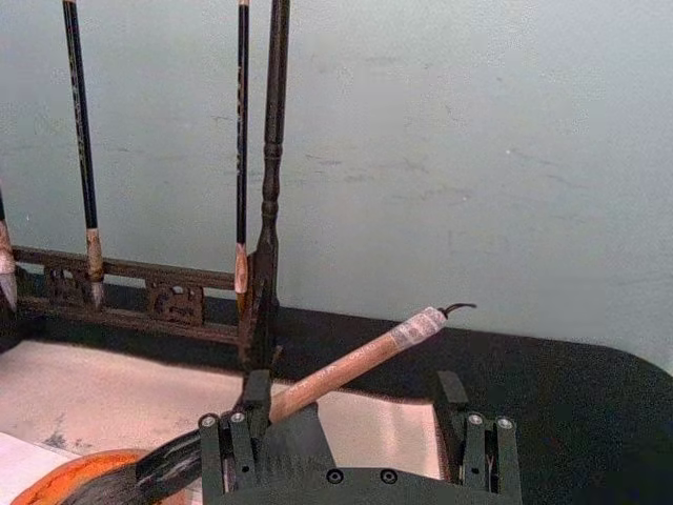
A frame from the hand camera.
The z-distance from the camera to the spot at pixel column 297, row 288 is 51 centimeters.
The spot at pixel column 21, row 180 lies at a distance from the spot at pixel column 297, row 288 of about 38 centimeters.
Between the spot at pixel column 536, row 142 and the spot at pixel column 509, row 407, the nearer to the camera turns out to be the spot at pixel column 509, row 407.
